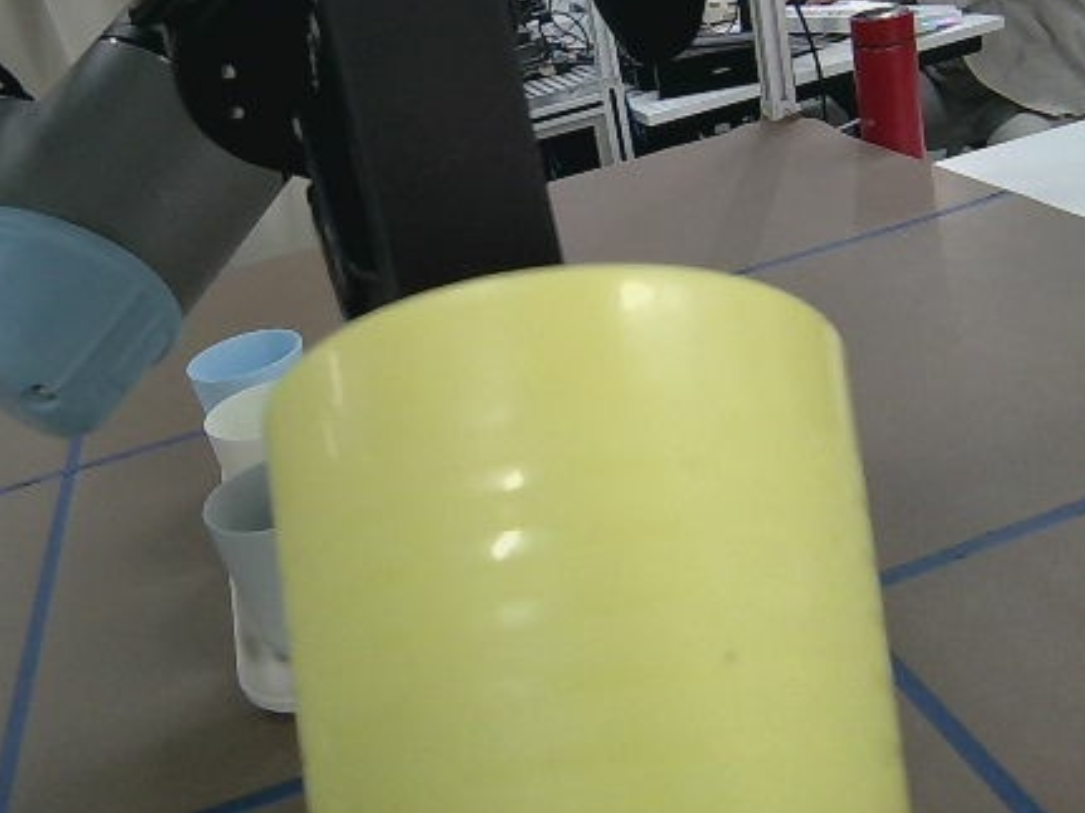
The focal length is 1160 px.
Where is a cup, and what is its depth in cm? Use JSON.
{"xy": [585, 605], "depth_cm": 10.3}
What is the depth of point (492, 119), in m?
0.19
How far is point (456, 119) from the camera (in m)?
0.18
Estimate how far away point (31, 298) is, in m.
0.30
